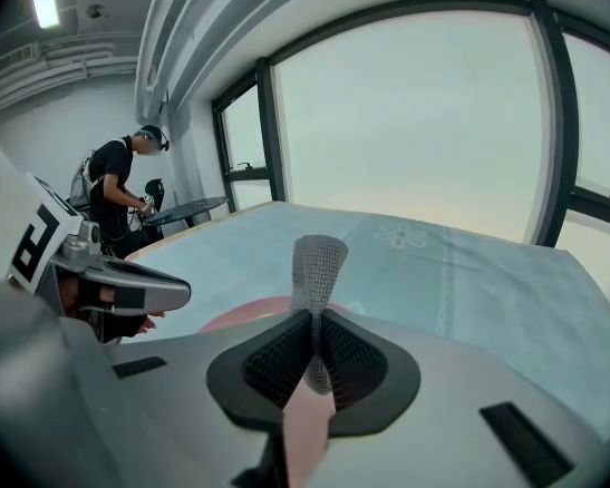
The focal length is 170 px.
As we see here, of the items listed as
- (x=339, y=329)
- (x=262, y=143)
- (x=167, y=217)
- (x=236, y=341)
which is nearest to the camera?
(x=236, y=341)

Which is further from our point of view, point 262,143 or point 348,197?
point 262,143

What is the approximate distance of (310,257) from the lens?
0.374ft

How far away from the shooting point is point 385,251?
37.3 cm

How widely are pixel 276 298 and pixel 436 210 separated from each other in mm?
826

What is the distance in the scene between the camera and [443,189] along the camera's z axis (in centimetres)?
60.4

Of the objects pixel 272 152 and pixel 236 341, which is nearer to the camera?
pixel 236 341

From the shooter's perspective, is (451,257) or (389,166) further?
(389,166)

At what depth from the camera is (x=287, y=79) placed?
33.69 inches

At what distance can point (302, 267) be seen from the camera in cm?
11.7

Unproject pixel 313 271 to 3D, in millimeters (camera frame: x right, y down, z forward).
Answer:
(6, 18, 112)

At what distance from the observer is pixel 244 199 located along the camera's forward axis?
173.2cm

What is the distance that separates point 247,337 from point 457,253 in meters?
0.451

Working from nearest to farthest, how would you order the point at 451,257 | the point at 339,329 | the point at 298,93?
1. the point at 339,329
2. the point at 451,257
3. the point at 298,93

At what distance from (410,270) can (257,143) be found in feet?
4.900

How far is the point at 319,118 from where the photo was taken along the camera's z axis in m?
0.857

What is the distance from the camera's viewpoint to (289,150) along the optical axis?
1117 millimetres

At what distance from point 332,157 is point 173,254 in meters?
0.923

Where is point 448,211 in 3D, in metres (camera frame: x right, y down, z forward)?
(0.674, -0.142, 0.622)

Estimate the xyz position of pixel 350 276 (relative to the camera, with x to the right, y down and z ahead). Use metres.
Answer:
(0.087, 0.064, 0.314)

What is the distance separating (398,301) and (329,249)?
0.674 ft

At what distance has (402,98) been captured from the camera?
53.4cm

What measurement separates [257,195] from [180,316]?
1.445m
